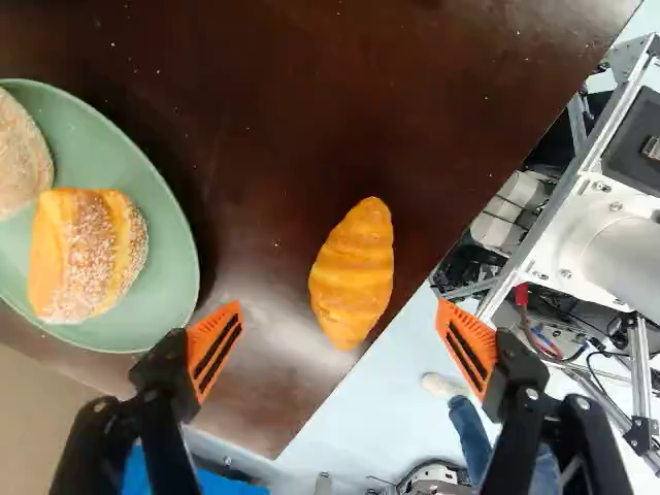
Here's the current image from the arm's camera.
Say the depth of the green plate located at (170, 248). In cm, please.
21.9cm from the camera.
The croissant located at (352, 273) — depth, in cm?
It's 18.1cm away.
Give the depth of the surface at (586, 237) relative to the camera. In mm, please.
It's roughly 379mm from the lens.
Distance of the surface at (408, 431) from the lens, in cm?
Approximately 148.3cm.
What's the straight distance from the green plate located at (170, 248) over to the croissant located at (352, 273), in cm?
approx 16.6cm
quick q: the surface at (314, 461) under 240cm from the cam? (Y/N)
Y
